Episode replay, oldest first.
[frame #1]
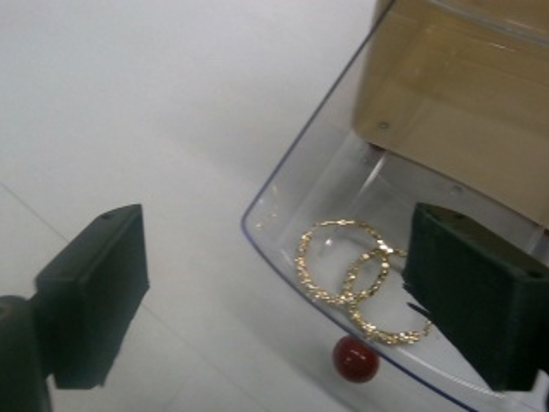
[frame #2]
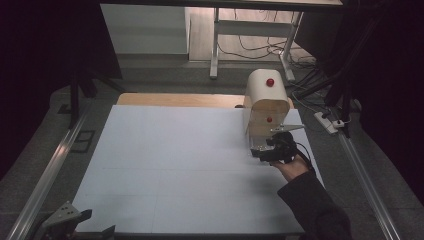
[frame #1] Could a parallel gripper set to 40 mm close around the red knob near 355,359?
Yes.

